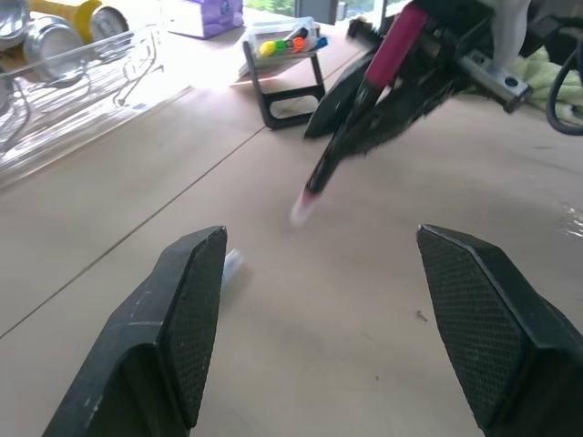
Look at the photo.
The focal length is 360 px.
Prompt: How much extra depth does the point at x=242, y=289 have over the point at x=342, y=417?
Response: Approximately 2.2 inches.

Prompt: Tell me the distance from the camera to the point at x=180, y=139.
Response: Approximately 14.5 inches.

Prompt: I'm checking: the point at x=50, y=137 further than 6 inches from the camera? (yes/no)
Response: Yes.

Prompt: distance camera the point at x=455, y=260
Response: Approximately 3.2 inches.

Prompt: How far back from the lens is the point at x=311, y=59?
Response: Approximately 15.4 inches.

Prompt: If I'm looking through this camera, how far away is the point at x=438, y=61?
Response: Approximately 7.5 inches.

